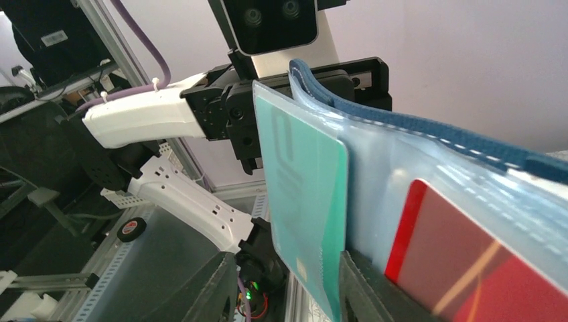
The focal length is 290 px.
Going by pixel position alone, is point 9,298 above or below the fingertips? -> below
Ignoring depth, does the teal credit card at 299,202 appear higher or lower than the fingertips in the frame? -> higher
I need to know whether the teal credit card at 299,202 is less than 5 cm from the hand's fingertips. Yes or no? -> yes
